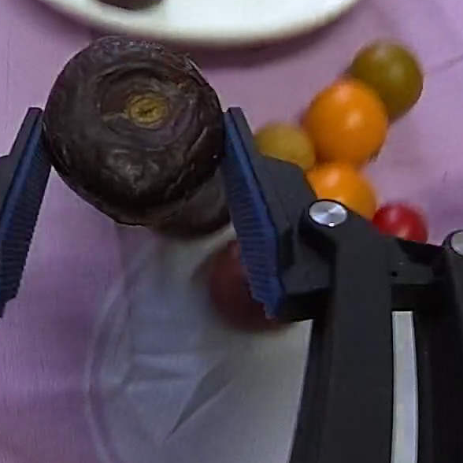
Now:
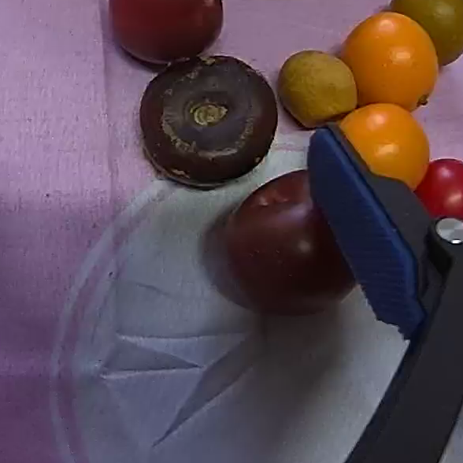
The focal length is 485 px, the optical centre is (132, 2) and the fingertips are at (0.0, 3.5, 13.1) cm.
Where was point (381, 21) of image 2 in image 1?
[338, 90]
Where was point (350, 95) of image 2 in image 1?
[309, 158]
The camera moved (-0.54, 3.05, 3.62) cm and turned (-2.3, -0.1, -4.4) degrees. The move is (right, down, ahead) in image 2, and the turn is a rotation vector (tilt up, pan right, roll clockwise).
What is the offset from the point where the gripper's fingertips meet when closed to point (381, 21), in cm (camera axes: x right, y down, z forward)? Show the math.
In image 1: (338, 90)
Lens distortion: too large to triangulate
Depth by eye ~ 15.9 cm
Right of the camera ~ 9.0 cm
Down from the camera ~ 0.7 cm
Offset = (right, down, depth) - fingertips = (9.0, 0.7, 15.9) - (0.0, 3.5, 13.1) = (9.0, -2.8, 2.8) cm
If I closed now, would that point be between the fingertips? no
